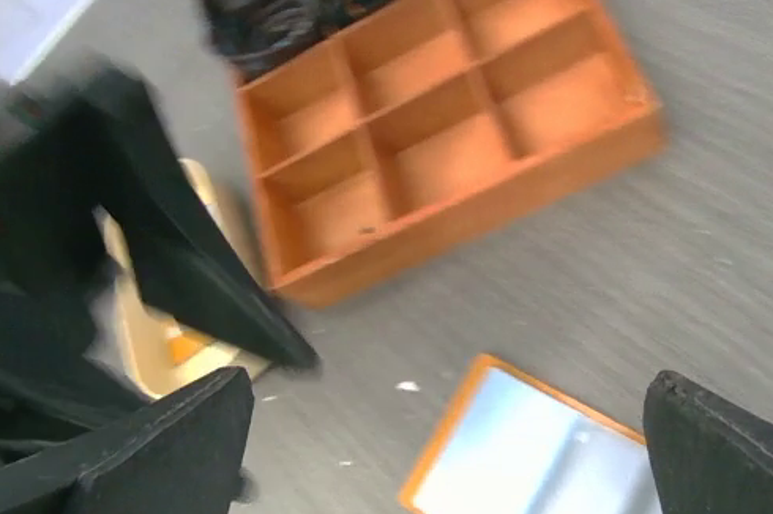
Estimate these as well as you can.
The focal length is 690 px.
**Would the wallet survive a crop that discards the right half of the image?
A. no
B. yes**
A

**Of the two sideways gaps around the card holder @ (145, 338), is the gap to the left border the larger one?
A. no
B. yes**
A

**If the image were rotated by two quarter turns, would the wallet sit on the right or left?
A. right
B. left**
B

